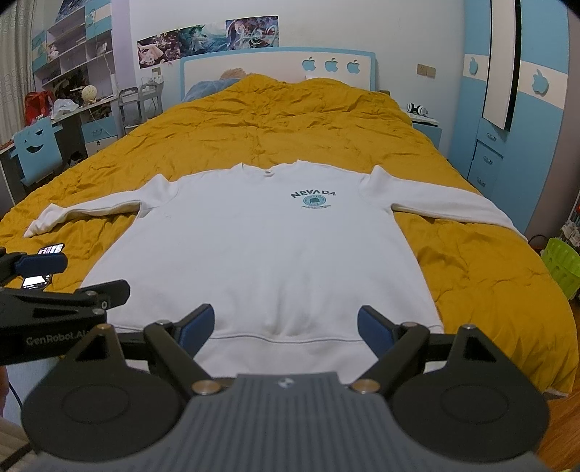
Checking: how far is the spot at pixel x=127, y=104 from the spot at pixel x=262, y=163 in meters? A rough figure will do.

The distance is about 1.7 metres.

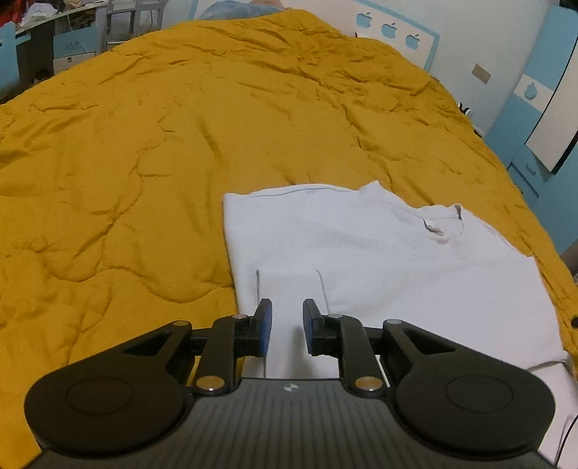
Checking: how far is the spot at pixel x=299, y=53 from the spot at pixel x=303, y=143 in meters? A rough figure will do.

The distance is about 0.8 metres.

